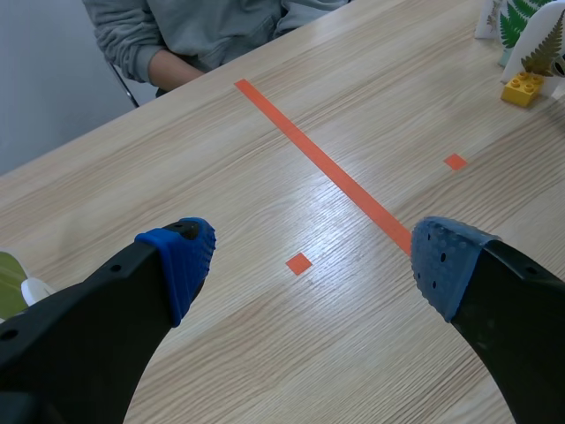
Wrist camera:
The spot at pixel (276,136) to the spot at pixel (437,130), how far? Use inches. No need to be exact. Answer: roughly 8 inches
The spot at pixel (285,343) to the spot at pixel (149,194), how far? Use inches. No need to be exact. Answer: roughly 10 inches
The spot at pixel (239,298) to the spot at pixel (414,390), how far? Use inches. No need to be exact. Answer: roughly 7 inches
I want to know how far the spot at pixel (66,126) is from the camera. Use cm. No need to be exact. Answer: roughly 86 centimeters
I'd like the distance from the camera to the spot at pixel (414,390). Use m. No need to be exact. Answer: roughly 0.28 meters
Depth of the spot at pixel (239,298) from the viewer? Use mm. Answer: roughly 349 millimeters
